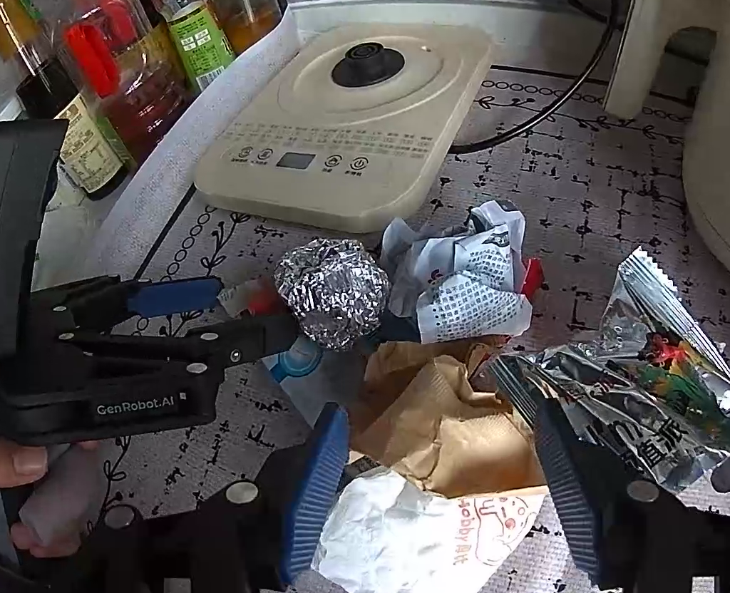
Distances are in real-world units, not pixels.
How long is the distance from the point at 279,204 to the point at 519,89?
20.7 centimetres

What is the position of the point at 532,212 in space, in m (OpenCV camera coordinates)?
(0.096, -0.049, 0.237)

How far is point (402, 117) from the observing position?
0.264 m

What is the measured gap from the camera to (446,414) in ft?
0.389

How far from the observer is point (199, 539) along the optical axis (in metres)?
0.067

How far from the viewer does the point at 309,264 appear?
179 mm

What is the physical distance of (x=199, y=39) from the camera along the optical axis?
0.310m

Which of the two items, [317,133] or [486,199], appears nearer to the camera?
[486,199]

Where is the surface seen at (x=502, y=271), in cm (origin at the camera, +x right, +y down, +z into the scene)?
(5.3, -1.0, 16.4)

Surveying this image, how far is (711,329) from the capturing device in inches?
6.83

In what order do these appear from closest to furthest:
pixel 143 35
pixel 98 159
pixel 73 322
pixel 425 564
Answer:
pixel 425 564 → pixel 73 322 → pixel 143 35 → pixel 98 159

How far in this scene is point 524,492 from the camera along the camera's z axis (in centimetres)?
11.1

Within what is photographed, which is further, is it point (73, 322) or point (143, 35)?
point (143, 35)

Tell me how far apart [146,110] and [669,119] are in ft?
1.354

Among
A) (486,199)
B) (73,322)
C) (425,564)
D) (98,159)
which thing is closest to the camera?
(425,564)

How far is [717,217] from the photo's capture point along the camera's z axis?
169 millimetres

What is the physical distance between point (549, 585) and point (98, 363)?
19.0 centimetres

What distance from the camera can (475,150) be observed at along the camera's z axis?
0.856 feet

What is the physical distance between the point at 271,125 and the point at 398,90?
0.093 metres

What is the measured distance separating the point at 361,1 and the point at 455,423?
0.389 meters

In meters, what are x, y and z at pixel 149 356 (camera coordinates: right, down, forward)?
(-0.077, 0.021, 0.141)

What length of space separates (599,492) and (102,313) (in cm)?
21.8

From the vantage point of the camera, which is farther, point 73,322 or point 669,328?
point 73,322
